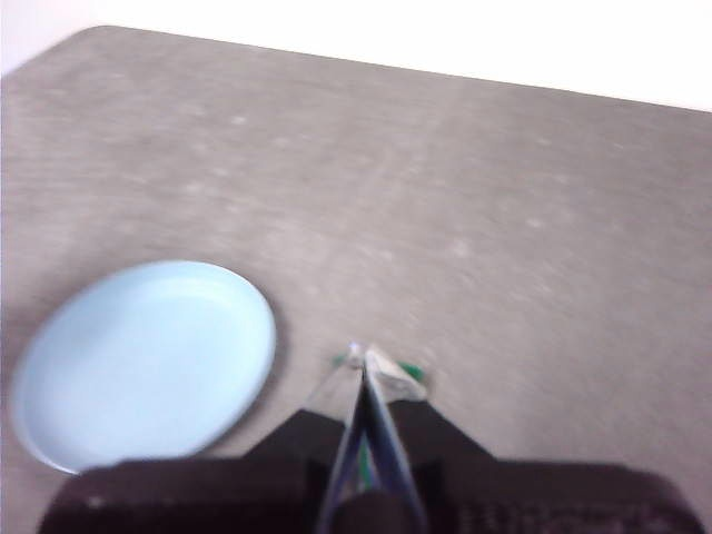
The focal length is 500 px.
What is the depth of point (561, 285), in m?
0.47
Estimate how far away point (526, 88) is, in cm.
70.9
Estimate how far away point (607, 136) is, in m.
0.62
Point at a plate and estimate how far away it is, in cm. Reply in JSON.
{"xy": [149, 364], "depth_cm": 42.5}
